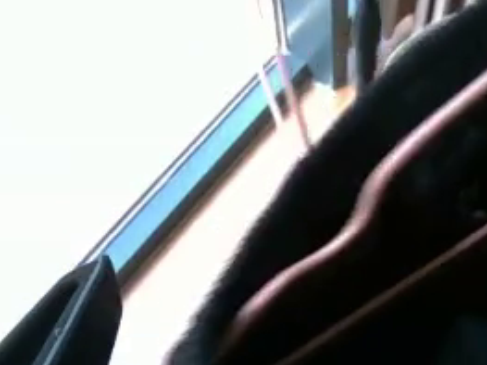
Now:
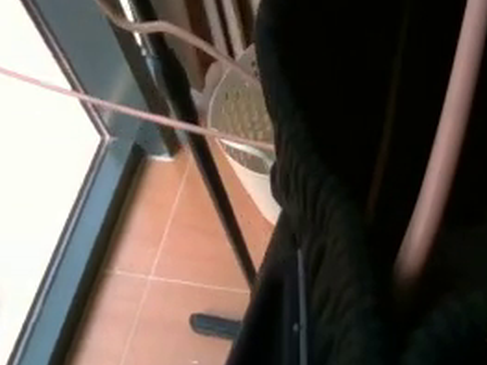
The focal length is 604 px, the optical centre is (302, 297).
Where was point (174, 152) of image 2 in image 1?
[339, 87]
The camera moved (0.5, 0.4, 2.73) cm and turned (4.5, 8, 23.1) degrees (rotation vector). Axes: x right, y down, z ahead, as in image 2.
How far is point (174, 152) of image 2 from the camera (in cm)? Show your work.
Match in image 1: (339, 87)
Lens distortion: small
Corrected for the turn = (339, 87) rotated by (-4.5, -8, -23.1) degrees = (182, 155)
Disparity in x = 182 − 174 = 8 px, too small to triangulate
Estimated depth ≈ 157.1 cm
